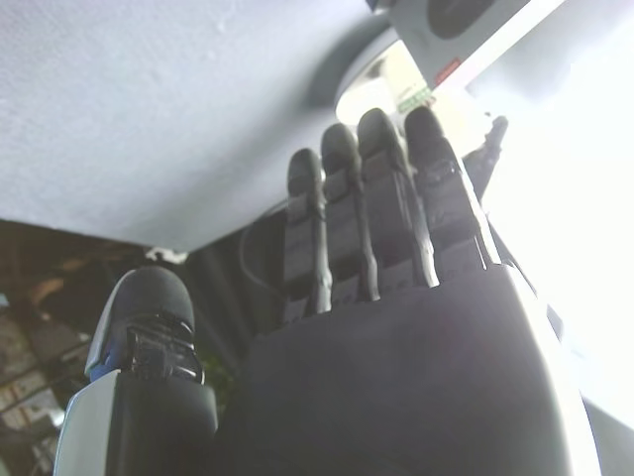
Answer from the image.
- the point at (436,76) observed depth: 20.6 cm.
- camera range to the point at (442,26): 19.5 cm.
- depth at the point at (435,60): 20.3 cm.
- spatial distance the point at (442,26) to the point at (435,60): 1.9 cm.
